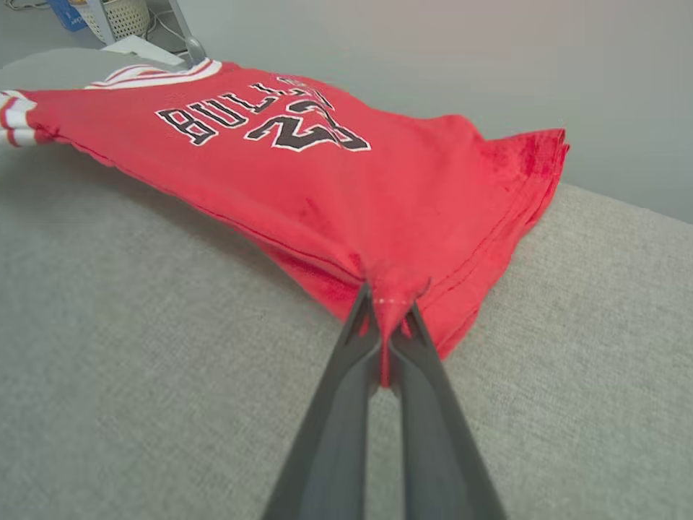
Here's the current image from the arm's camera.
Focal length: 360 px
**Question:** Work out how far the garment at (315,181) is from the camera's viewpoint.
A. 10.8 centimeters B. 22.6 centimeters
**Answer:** B. 22.6 centimeters

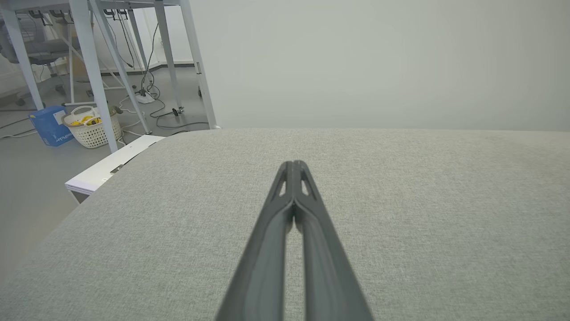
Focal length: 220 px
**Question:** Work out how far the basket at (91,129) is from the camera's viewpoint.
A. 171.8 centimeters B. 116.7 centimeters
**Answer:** B. 116.7 centimeters

